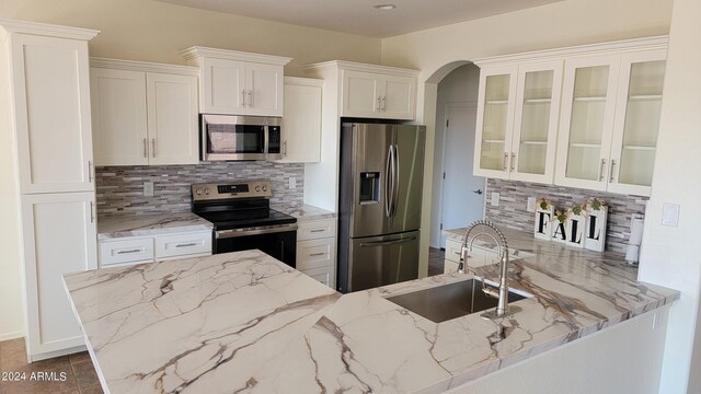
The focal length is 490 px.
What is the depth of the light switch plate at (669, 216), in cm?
238.7
